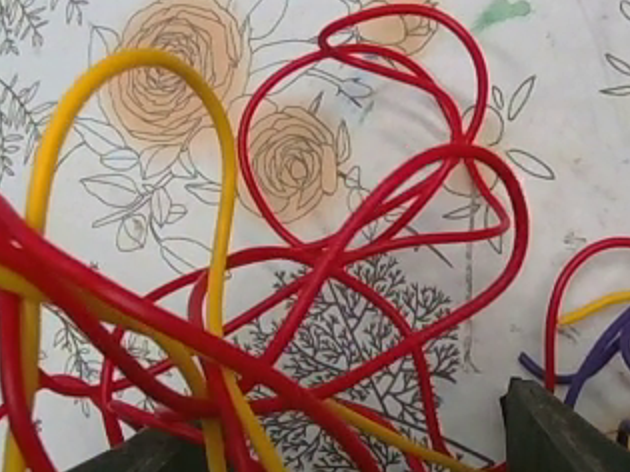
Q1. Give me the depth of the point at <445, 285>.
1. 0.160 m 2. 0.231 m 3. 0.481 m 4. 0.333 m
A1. 1

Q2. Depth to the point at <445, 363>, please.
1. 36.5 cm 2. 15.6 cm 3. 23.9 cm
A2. 2

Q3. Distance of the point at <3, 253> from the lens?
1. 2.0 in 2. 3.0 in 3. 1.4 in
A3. 2

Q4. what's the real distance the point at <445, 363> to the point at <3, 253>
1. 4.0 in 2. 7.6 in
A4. 1

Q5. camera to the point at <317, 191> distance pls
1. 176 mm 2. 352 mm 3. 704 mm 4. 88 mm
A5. 1

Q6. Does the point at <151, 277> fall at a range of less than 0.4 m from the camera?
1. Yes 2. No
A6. 1

